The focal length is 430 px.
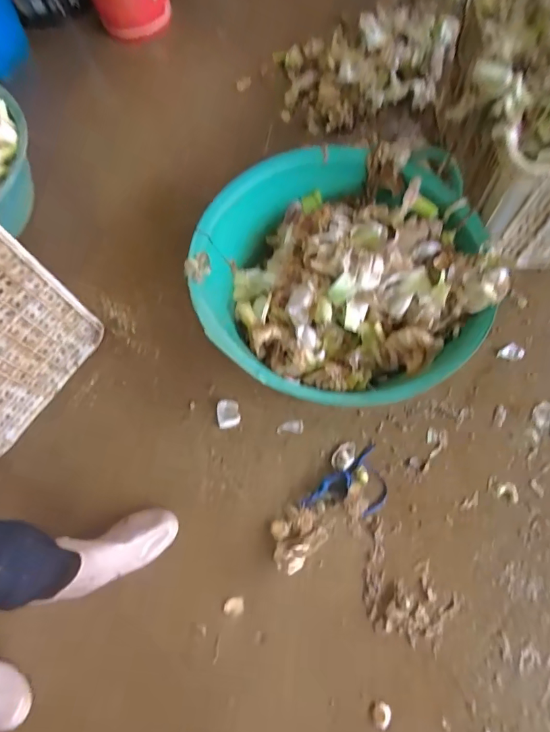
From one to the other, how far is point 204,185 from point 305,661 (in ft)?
4.909

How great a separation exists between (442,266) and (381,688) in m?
0.749

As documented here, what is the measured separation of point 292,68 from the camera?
1.285 metres

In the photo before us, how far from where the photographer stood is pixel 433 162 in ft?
2.873

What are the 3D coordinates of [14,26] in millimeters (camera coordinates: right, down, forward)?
(-741, -970, 1244)

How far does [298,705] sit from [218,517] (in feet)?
1.083

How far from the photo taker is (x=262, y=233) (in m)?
1.024

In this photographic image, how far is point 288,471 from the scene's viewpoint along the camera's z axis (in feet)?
2.760

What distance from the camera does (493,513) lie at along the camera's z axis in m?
0.800

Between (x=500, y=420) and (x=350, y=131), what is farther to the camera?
(x=350, y=131)

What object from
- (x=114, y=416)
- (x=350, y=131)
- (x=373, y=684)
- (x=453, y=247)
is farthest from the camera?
(x=350, y=131)

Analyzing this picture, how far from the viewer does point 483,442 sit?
2.783ft

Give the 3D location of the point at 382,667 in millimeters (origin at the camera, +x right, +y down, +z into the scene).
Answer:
(179, 503, 719)

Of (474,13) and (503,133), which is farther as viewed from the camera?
(474,13)

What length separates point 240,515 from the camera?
818mm

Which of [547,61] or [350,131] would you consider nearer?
[547,61]

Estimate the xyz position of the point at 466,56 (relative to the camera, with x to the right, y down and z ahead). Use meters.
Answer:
(0.479, -0.775, 1.077)

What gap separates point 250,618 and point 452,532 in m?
0.394

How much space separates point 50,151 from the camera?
1632 millimetres

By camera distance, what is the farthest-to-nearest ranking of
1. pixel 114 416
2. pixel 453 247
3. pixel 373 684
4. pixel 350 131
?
pixel 350 131 → pixel 114 416 → pixel 453 247 → pixel 373 684

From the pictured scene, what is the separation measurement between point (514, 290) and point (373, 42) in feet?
2.794

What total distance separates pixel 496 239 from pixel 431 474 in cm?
51.6

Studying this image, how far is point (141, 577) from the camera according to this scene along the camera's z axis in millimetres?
791
